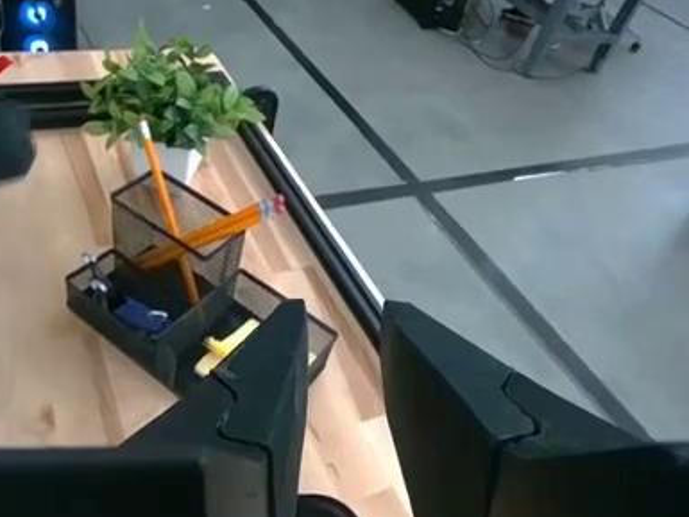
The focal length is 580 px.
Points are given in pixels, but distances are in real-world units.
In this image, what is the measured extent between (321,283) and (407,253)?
1372 millimetres

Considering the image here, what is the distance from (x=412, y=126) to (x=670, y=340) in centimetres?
127.4

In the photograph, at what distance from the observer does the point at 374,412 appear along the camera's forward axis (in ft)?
1.632

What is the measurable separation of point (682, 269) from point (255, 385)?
2.494m

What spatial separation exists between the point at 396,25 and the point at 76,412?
331.3 centimetres

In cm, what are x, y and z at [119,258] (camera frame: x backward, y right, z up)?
(-50.0, -19.9, 0.0)

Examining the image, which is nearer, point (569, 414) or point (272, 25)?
point (569, 414)

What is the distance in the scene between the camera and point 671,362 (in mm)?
1857

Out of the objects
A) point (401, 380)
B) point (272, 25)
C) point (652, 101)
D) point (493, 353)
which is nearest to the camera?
point (401, 380)

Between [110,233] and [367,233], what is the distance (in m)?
1.443

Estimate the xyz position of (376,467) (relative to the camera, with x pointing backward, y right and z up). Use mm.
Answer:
(-463, 24, -162)

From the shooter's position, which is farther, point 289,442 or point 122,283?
point 122,283

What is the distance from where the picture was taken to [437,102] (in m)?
2.759

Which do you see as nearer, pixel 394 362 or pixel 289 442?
pixel 289 442

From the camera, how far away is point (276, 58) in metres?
2.731

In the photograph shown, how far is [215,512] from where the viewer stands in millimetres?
35

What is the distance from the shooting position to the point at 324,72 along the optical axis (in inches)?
107.62

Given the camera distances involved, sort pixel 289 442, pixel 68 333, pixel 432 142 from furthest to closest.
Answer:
pixel 432 142
pixel 68 333
pixel 289 442

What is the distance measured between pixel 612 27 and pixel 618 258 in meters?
1.840

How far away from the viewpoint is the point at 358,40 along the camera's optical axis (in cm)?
309.4

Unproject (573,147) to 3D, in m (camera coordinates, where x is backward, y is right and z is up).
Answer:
(-2.734, 1.044, 0.511)

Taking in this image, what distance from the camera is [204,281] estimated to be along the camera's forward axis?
493 millimetres

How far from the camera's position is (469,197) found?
7.394 feet
